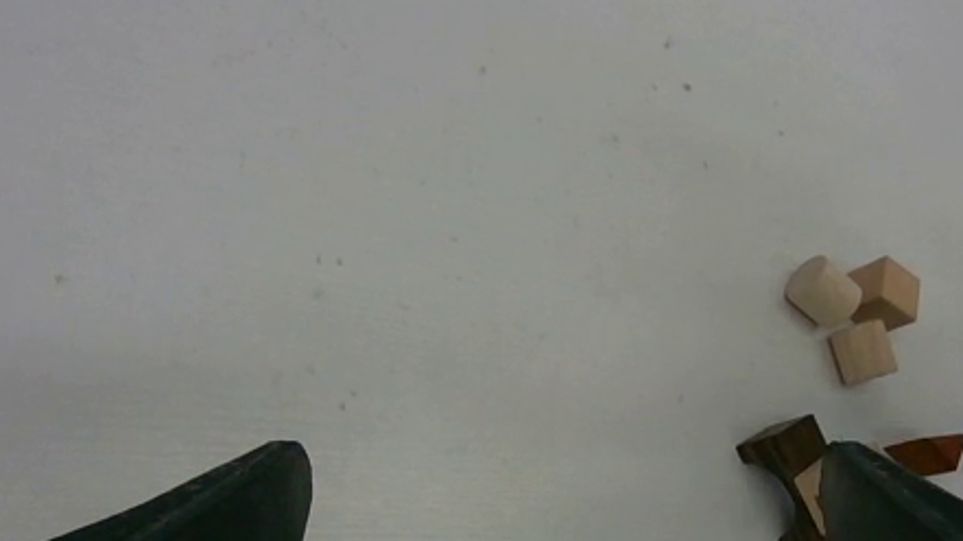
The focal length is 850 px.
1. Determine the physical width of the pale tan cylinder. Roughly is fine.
4 centimetres.
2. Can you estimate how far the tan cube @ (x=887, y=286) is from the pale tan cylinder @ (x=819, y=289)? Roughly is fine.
5 centimetres.
